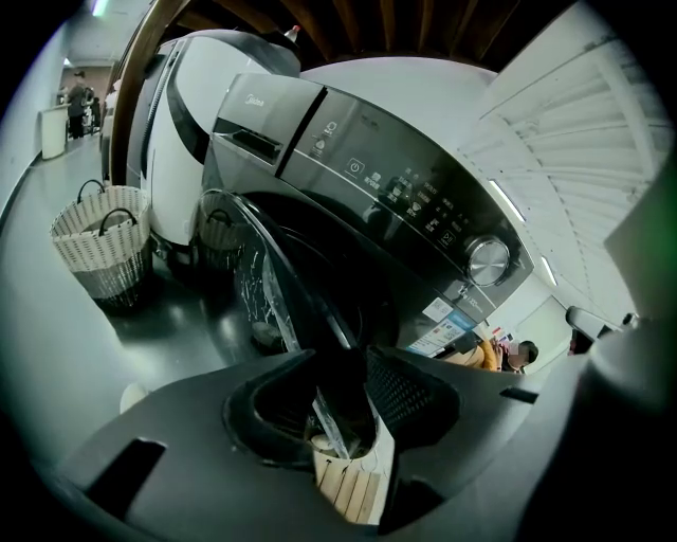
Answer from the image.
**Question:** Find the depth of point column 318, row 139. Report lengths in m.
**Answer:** ~0.158 metres

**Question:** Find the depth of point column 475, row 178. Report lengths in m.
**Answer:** ~0.135 metres

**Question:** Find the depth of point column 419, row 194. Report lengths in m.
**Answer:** ~0.158 metres

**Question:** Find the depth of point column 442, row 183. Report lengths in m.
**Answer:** ~0.146 metres

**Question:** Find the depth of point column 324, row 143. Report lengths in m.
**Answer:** ~0.159 metres

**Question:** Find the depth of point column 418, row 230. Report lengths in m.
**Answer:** ~0.175 metres

